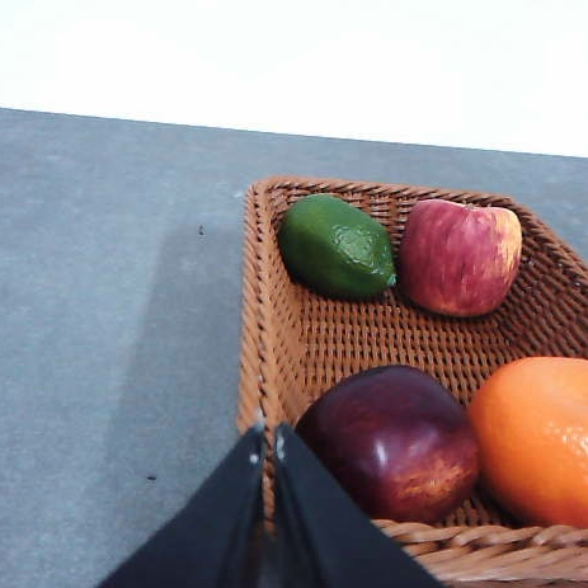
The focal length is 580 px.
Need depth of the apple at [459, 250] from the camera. 33.0cm
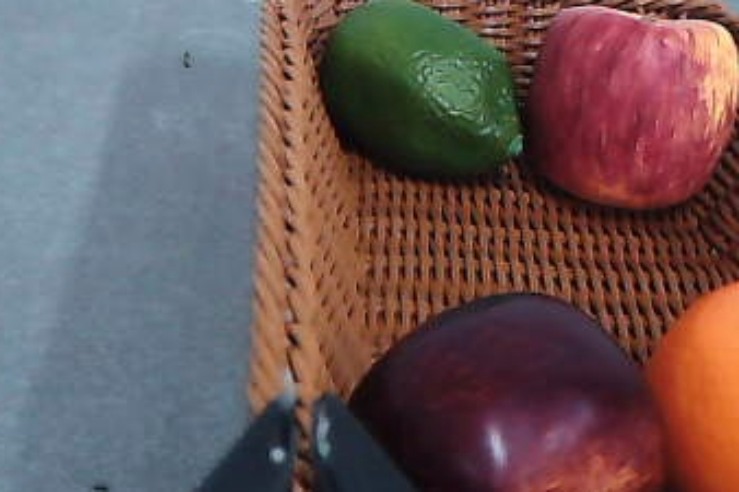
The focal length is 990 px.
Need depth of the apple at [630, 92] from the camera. 33.0cm
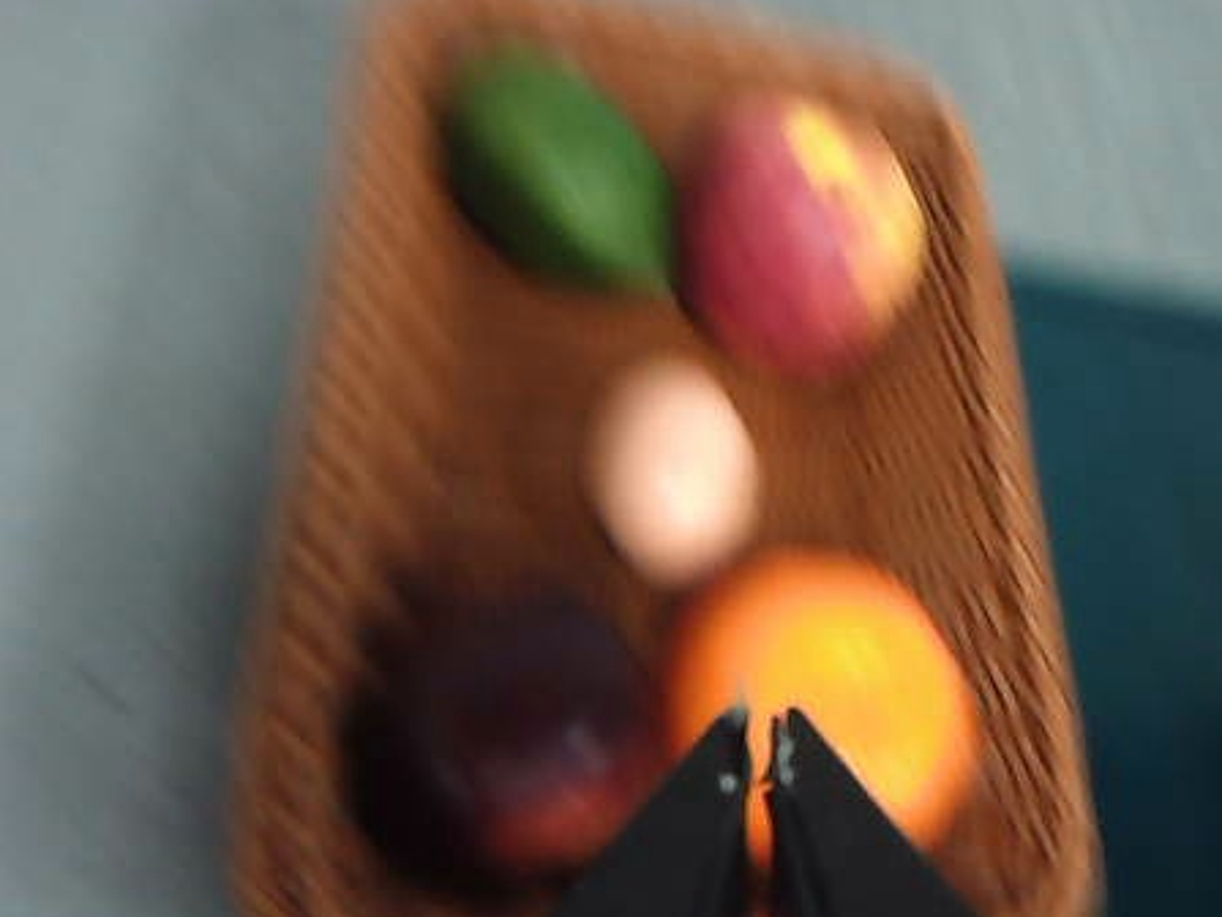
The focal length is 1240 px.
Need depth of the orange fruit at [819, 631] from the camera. 30.3cm
